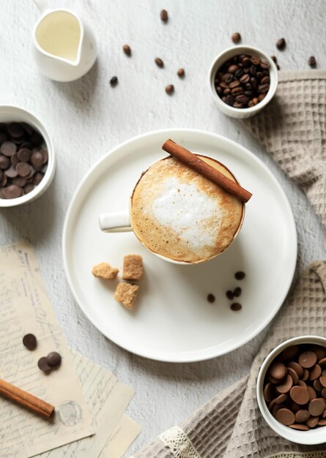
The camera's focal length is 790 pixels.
What's the white bowl of coffee beans near (242,81)'s width? Give it in inches. -> around 2.3 inches
how wide would u say the cinnamon stick near (206,170) is
Give it in inches. -> around 0.4 inches
What's the span of the cinnamon stick near (206,170) along its longest direction? Give it in inches. -> around 3.1 inches
